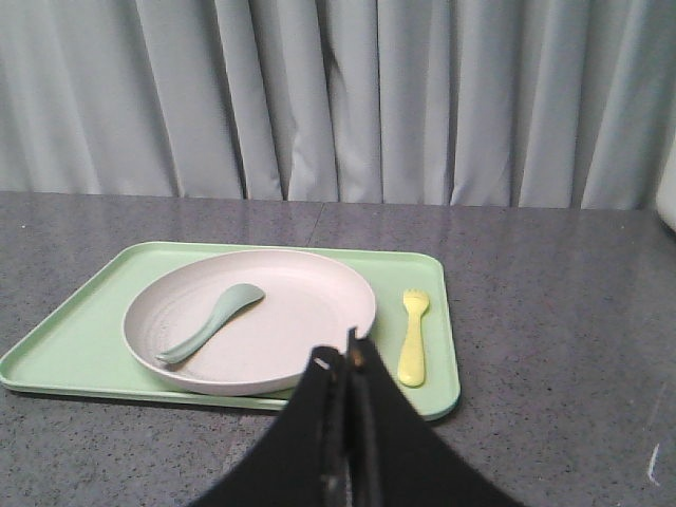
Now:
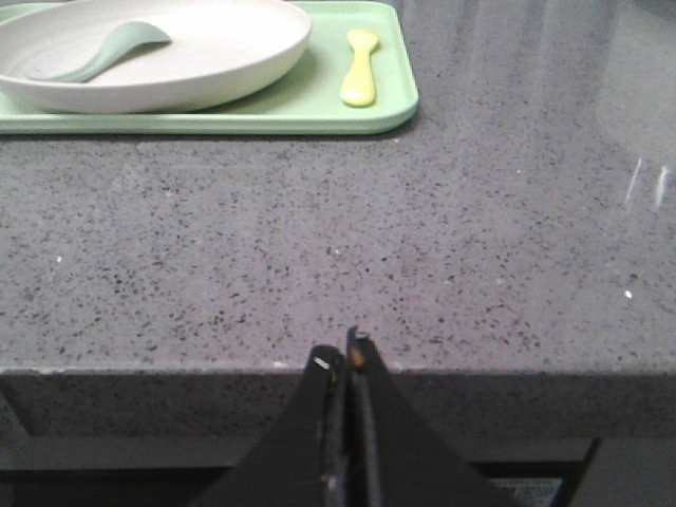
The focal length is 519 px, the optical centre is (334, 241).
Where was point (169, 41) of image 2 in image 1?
[262, 295]
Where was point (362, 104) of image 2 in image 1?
[416, 383]
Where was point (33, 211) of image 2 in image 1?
[167, 493]
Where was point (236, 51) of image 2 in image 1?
[313, 308]
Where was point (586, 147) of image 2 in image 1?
[597, 452]
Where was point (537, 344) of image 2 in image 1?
out of view
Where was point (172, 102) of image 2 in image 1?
[270, 389]
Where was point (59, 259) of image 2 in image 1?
out of view
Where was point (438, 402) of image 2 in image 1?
out of view
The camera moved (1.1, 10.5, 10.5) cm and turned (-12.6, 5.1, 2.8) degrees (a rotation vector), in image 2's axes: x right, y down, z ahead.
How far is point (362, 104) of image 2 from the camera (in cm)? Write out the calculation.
Match in image 1: (416, 383)
Lens distortion: small
Without the rotation = (416, 383) rotated by (12.6, -5.1, -2.8) degrees = (371, 262)
Shift in y = 262 - 104 = 158 px
Pixels from centre = 262 - 241 = 21 px
Depth = (focal length × move down - pixels from centre × move ahead) / shift = (519 × 10.5 - 21 × 10.5) / 158 = (5449.5 - 220.5) / 158 = 5229 / 158 = 33.1 cm
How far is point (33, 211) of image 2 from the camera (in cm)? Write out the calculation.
Match in image 1: (167, 493)
Lens distortion: small
Without the rotation = (167, 493) rotated by (12.6, -5.1, -2.8) degrees = (139, 377)
Shift in y = 377 - 211 = 166 px
Pixels from centre = 377 - 241 = 136 px
Depth = (focal length × move down - pixels from centre × move ahead) / shift = (519 × 10.5 - 136 × 10.5) / 166 = (5449.5 - 1428) / 166 = 4021.5 / 166 = 24.2 cm
